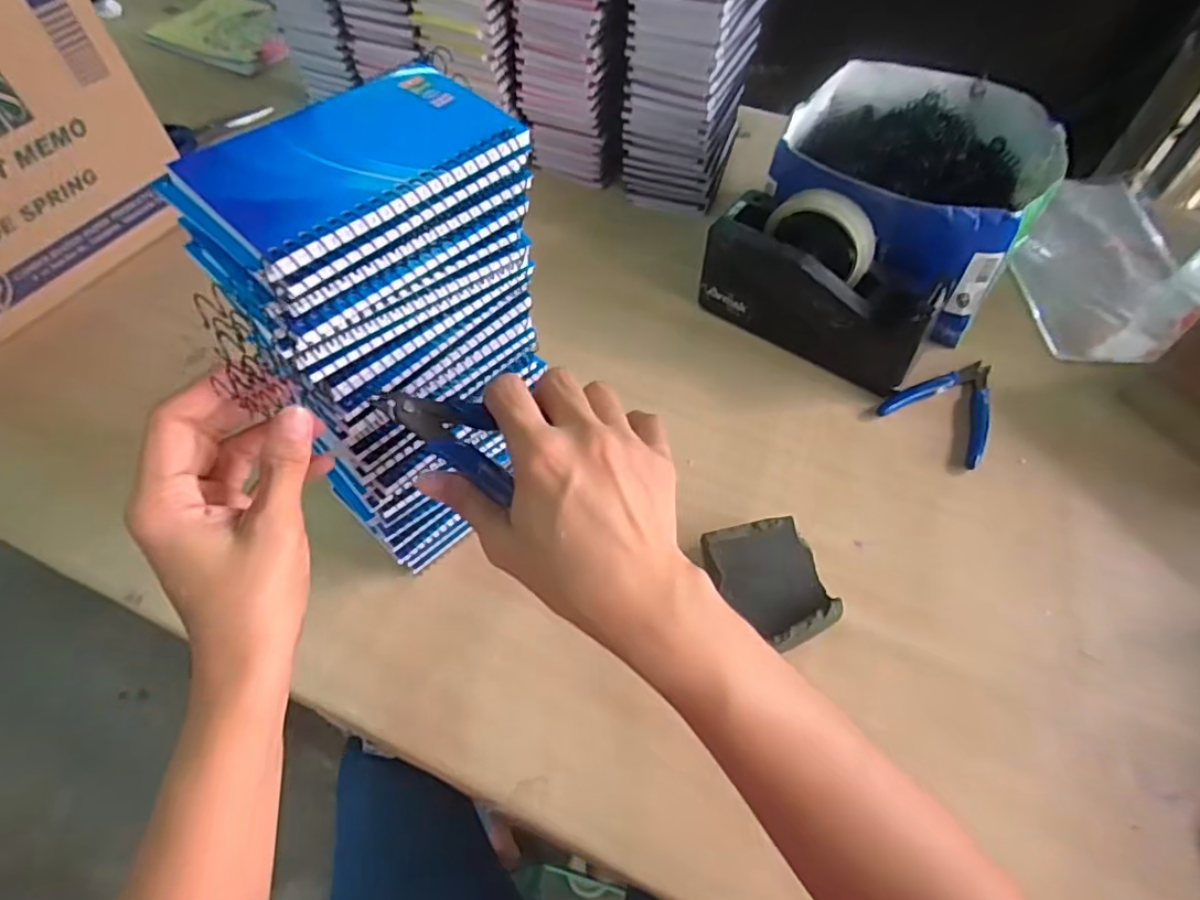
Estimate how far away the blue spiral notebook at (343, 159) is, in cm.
28.7
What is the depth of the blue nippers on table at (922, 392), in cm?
56.0
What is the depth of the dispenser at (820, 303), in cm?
57.0
